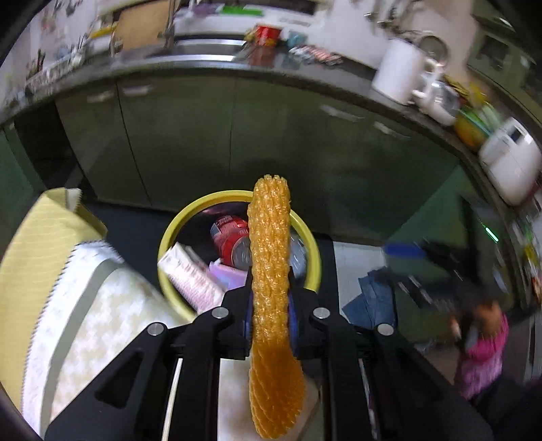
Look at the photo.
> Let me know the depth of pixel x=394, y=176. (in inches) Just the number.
27.5
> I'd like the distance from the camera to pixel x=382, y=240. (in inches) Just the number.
43.3
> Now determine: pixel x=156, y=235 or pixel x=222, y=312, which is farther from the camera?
pixel x=156, y=235
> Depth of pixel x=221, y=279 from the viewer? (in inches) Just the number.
10.9
